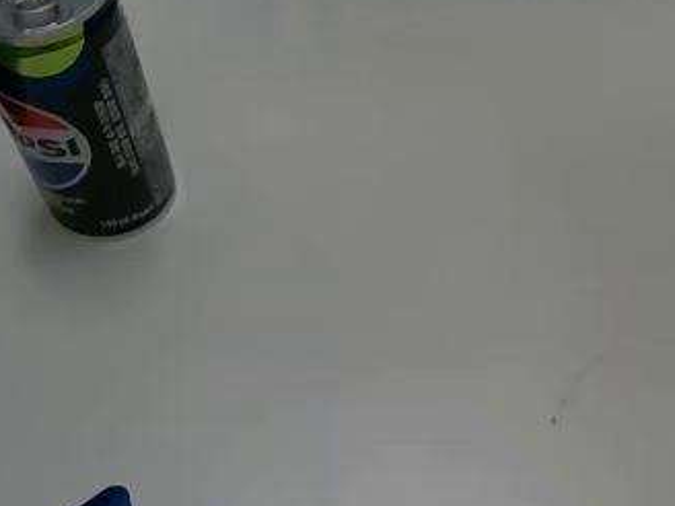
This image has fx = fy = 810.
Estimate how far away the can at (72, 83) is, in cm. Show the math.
Actual span ≈ 5.0 cm
Endpoints: (4, 120), (135, 51)
Span in the image = √((135 - 4)² + (120 - 51)²) = 148 px
Depth = focal length × actual span / span in the image = 810 × 5.0 / 148 = 27.4 cm
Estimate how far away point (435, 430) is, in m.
0.28
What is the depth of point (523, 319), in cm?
31.4
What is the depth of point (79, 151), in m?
0.28
